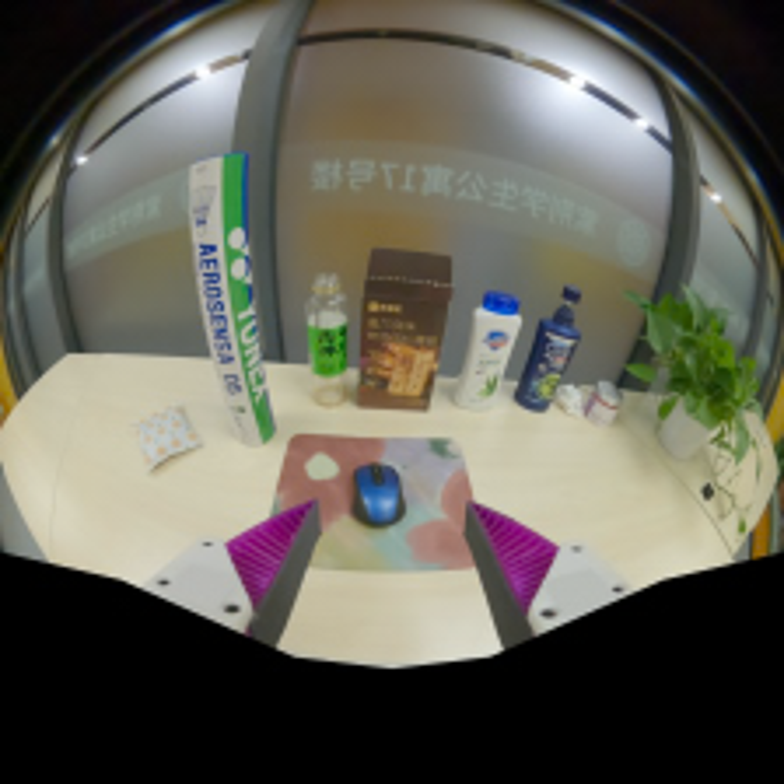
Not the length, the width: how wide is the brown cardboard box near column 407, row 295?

112 millimeters

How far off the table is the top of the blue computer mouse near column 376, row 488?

38 millimeters

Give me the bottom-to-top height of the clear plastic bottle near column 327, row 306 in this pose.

202 millimeters

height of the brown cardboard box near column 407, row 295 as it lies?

248 millimeters

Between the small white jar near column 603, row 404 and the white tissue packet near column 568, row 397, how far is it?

76 millimeters

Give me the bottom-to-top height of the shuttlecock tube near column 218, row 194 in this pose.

373 millimeters

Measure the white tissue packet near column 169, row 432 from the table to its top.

28 millimeters

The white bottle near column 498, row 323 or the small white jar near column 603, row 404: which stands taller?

the white bottle

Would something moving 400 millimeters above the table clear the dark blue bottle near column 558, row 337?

yes

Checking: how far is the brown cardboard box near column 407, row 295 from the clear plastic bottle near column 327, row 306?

110 millimeters

